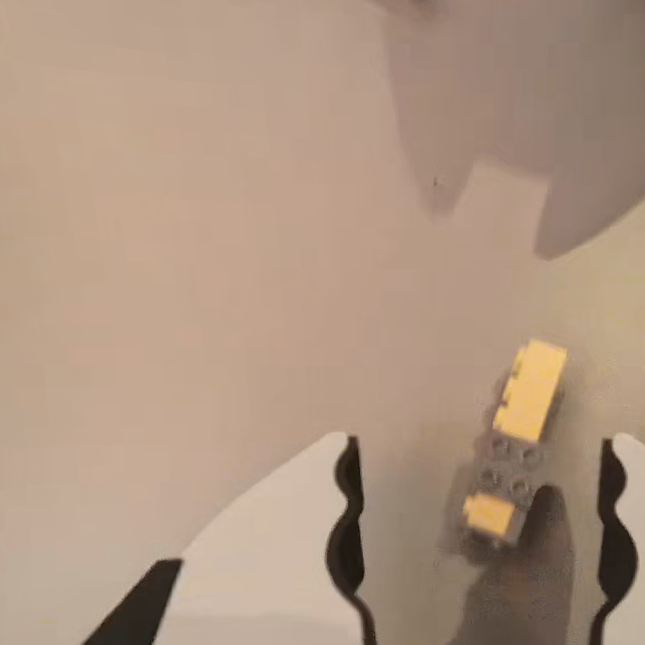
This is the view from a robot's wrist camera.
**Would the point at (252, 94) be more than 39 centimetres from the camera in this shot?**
Nope.

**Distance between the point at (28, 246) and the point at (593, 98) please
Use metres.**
~0.160 metres

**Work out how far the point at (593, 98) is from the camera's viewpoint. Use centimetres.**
The point at (593, 98) sits about 18.6 centimetres away.

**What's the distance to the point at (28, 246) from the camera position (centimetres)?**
I'd say 20.2 centimetres.

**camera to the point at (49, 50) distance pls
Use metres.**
0.217 metres, roughly.

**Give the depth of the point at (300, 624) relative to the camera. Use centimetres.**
Estimated at 7.7 centimetres.

